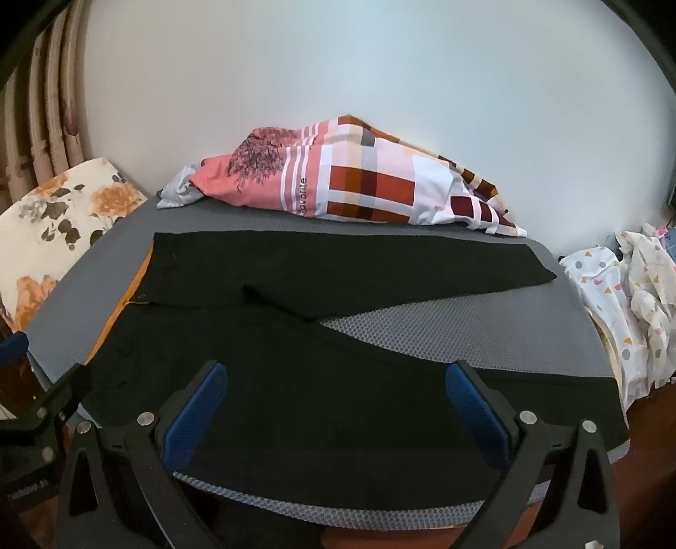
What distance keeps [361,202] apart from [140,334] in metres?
0.437

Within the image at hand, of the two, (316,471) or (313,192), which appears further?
(313,192)

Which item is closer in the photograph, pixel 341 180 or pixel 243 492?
pixel 243 492

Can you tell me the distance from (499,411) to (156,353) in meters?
0.333

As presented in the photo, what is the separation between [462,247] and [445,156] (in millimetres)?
272

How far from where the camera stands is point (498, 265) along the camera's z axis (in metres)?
0.451

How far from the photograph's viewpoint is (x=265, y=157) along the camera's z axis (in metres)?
0.498

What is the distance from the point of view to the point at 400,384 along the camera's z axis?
270 mm

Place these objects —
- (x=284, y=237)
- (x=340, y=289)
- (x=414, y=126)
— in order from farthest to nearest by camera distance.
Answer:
(x=414, y=126), (x=284, y=237), (x=340, y=289)

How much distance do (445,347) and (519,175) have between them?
23.23 inches

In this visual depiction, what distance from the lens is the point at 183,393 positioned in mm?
78

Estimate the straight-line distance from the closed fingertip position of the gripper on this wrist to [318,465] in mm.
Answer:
147

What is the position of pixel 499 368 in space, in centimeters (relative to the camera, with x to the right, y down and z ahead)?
(22.0, 11.0, 29.0)

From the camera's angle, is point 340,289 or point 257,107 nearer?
point 340,289

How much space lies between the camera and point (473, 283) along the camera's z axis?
407 millimetres

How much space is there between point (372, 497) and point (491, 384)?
0.649 feet

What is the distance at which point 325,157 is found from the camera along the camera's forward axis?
0.471 meters

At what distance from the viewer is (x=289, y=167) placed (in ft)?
1.579

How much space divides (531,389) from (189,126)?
969 mm

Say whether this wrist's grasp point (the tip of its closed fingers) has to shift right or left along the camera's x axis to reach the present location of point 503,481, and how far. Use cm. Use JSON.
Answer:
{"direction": "right", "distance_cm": 4.1}

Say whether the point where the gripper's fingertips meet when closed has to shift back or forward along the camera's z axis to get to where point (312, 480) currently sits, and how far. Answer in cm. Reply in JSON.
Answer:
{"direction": "forward", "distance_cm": 5.9}

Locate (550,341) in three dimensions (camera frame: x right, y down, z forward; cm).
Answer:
(35.6, 9.1, 31.7)

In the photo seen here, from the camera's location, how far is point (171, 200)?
1.853ft

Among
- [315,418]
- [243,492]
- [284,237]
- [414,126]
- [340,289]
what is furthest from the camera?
[414,126]

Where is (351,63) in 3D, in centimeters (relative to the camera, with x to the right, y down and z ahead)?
(3.4, -52.4, 44.1)

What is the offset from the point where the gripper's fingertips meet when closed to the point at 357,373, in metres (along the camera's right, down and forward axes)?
(0.022, 0.059, 0.146)

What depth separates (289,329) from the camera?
307mm
